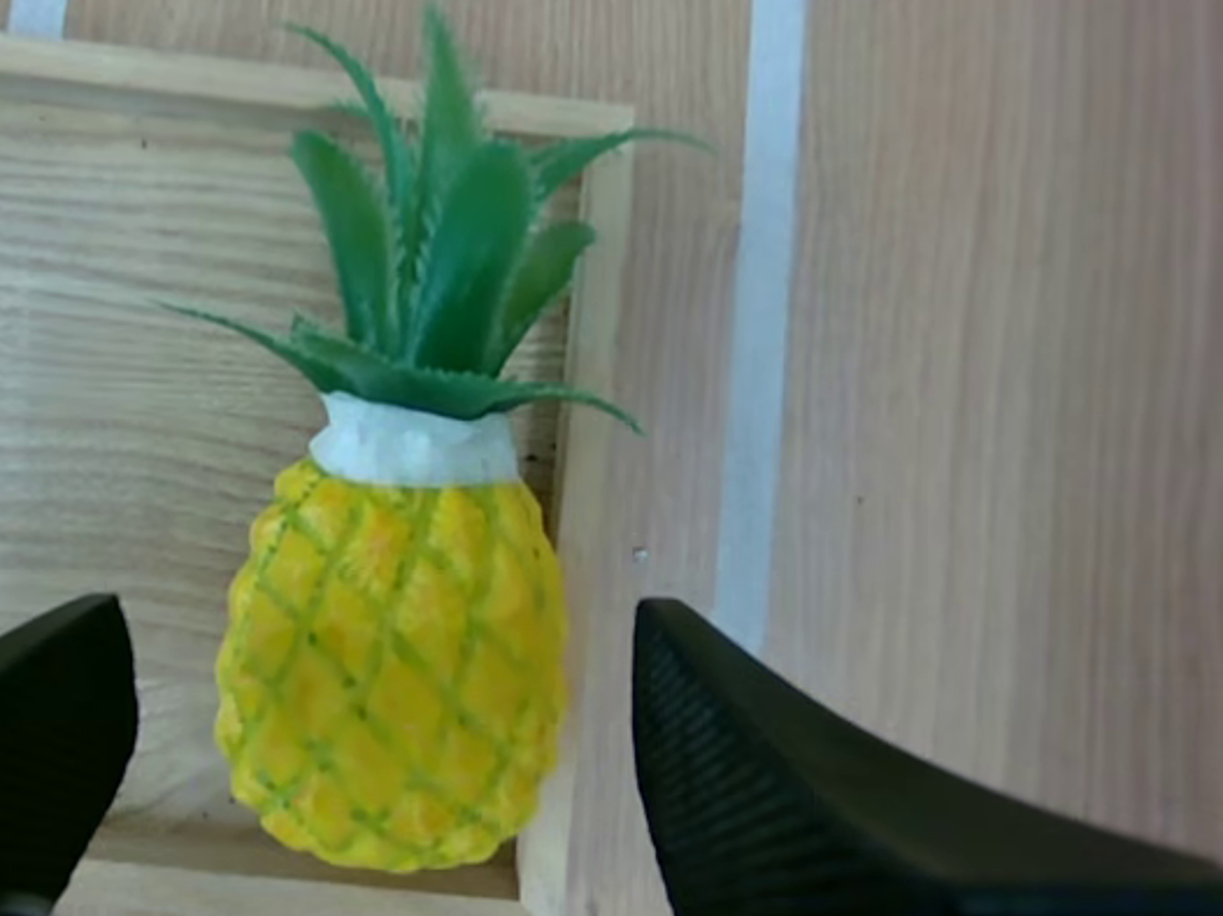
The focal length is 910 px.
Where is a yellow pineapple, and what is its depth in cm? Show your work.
Position in the image: (398, 677)
Opposite edges: (289, 848), (474, 101)
Span in the image = √((474 − 289)² + (848 − 101)²) = 770 px
Real span ≈ 11.5 cm
Depth = focal length × real span / span in the image = 910 × 11.5 / 770 = 13.6 cm
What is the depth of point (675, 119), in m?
0.20
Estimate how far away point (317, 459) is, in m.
0.14
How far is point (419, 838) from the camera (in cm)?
13.0
